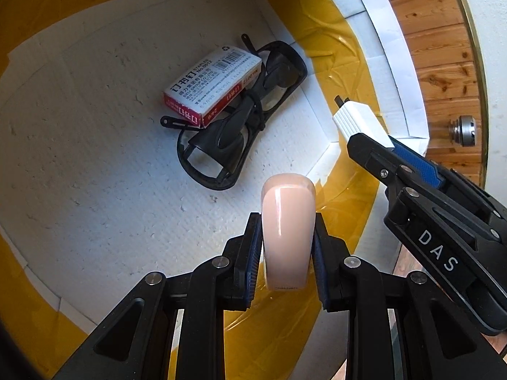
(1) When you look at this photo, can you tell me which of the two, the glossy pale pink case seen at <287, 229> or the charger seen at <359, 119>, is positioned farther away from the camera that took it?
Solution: The charger is deeper.
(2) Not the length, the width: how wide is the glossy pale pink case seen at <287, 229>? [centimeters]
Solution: Around 2.2 cm, I'd say.
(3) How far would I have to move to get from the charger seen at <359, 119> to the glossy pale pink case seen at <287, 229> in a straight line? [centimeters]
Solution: Best guess: 9.5 cm.
